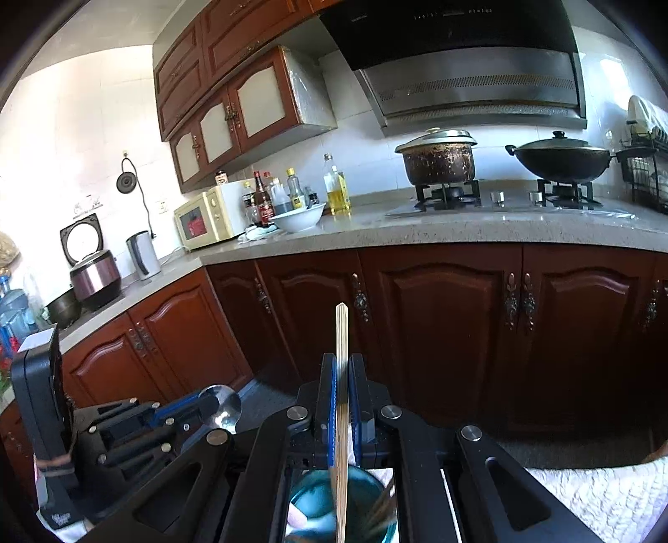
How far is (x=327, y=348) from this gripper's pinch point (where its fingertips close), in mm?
785

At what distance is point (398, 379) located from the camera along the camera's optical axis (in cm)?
79.4

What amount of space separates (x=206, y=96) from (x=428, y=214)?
1.27 meters

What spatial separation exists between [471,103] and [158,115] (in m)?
1.83

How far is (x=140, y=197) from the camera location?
115.3cm

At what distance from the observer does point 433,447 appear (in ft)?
0.20

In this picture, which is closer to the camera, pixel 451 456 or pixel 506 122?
pixel 451 456

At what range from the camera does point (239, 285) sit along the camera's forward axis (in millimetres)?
991

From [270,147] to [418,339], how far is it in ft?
3.60

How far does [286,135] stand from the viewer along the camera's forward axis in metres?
0.95

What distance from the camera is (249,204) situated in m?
1.14

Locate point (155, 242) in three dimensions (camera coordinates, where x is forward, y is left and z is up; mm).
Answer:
(1279, 1113, 337)

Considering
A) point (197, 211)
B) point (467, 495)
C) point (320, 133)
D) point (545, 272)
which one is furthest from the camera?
point (197, 211)

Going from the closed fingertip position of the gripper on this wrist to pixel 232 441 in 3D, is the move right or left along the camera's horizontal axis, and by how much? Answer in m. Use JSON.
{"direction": "left", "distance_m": 0.034}

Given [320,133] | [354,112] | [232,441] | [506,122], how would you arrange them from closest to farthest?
[232,441] → [506,122] → [354,112] → [320,133]

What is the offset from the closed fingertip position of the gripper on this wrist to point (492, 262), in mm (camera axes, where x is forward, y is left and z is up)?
(355, -338, 111)

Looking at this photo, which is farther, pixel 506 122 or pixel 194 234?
pixel 194 234

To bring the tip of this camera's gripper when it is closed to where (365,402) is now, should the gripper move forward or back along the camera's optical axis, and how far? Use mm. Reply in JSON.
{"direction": "back", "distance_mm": 43}

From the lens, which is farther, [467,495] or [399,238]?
[399,238]

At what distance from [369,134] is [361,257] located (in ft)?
2.34

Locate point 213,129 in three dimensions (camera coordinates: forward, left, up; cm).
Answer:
(103.1, 64.7, 88.1)

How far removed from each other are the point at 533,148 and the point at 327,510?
2.877 ft

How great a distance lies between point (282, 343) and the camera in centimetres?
102.7

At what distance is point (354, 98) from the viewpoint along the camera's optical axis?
922mm

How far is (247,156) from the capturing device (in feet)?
3.70

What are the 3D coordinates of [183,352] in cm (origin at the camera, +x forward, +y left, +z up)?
(99.9, 68.9, -25.1)

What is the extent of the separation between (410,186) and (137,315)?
1276 millimetres
